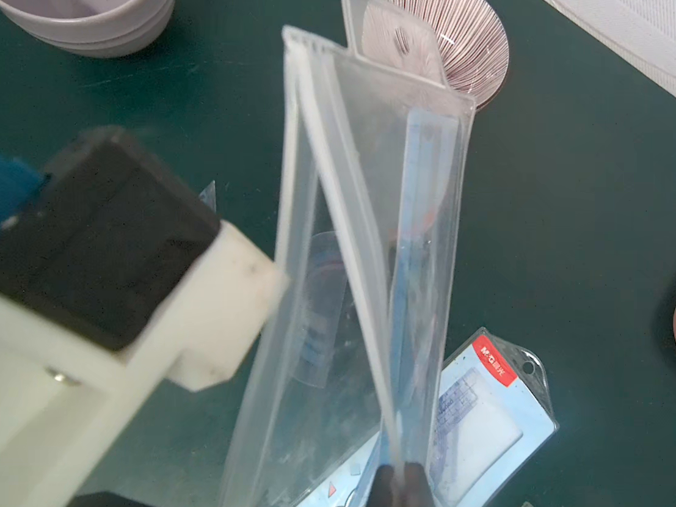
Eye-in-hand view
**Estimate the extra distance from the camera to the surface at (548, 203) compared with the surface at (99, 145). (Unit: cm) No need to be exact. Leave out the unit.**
26

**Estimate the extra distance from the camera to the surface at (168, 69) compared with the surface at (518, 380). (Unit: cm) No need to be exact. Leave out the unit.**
6

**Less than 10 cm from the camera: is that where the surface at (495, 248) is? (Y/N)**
N

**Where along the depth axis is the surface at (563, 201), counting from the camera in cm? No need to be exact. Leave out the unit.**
33

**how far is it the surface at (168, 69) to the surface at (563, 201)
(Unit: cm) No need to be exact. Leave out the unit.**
34

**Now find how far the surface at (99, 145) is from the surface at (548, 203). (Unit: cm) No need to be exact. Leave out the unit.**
34

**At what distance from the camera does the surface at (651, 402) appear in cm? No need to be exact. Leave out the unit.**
29

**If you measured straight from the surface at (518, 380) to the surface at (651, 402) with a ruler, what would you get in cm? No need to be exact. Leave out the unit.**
11

